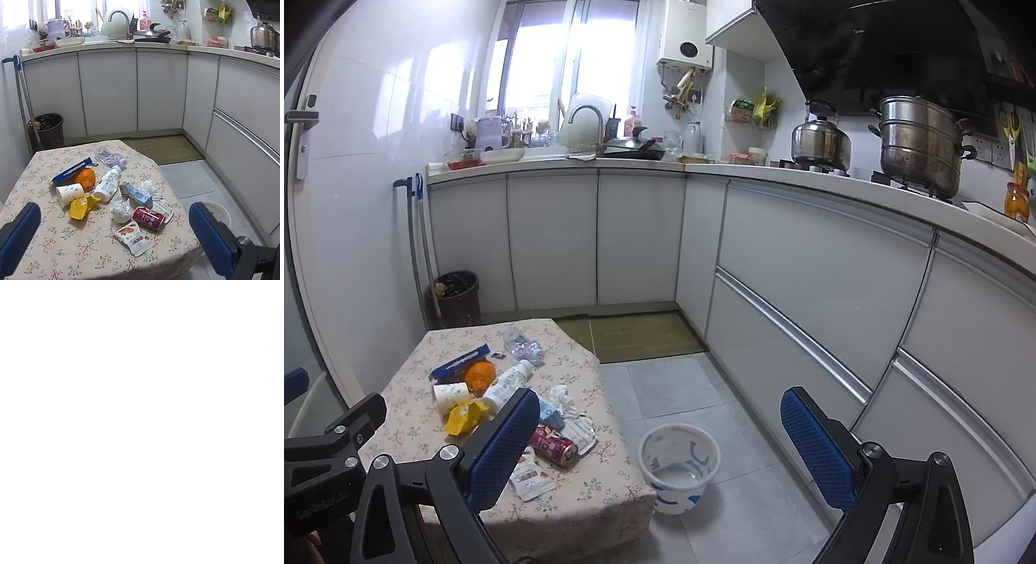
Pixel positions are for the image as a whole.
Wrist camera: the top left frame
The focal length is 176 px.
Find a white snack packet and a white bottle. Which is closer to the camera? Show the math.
White snack packet: at (134, 238), depth ≈ 42.3 cm
White bottle: at (108, 184), depth ≈ 60.0 cm
Depths: 42.3 < 60.0
Closer to the camera: white snack packet
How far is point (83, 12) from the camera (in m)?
1.301
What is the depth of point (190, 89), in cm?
113.5
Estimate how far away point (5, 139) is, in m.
0.779
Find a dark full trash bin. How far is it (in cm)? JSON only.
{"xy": [49, 131], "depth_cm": 102.6}
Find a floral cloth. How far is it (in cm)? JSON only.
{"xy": [76, 255], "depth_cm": 40.4}
